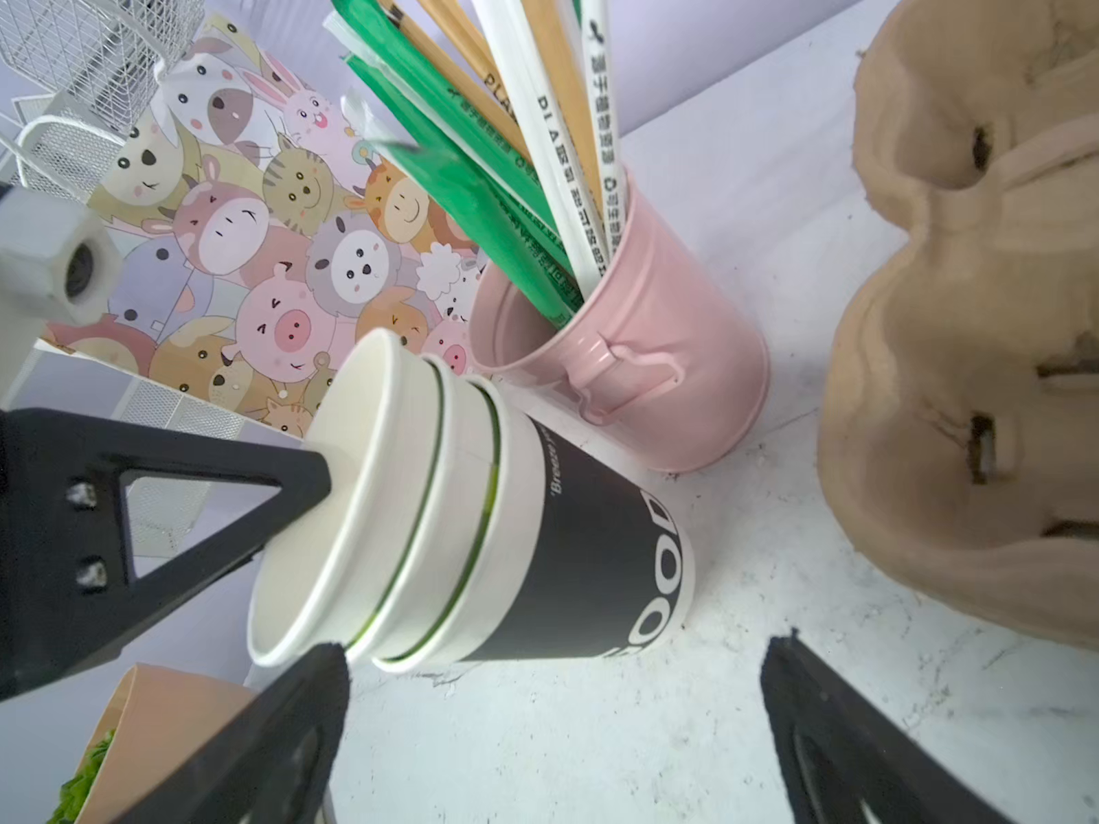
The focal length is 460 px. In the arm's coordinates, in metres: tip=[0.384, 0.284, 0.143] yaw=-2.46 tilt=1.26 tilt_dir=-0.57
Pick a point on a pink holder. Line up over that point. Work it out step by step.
Pink holder: at (656, 364)
Going straight down, the gripper lands at: (798, 722)
Error right in the image ≈ 0.011 m (measured parallel to the ground, though from here the point appears left of the landing spot)
Error up in the image ≈ 0.101 m
Image right, in the arm's axes = (cos(yaw), sin(yaw)) = (cos(-2.46), sin(-2.46)) = (-0.777, -0.630)
Image up, in the arm's axes = (-sin(yaw), cos(yaw)) = (0.630, -0.777)
Move = error right × image right + error up × image up = 0.011 × (-0.777, -0.630) + 0.101 × (0.630, -0.777) = (0.055, -0.085) m
New position = tip + move = (0.384, 0.284) + (0.055, -0.085) = (0.439, 0.199) m
Distance to move = √(0.055² + (-0.085)²) = 0.101 m
Lined up before moving (within 0.02 m)? 0.101 ≥ 0.02, so no
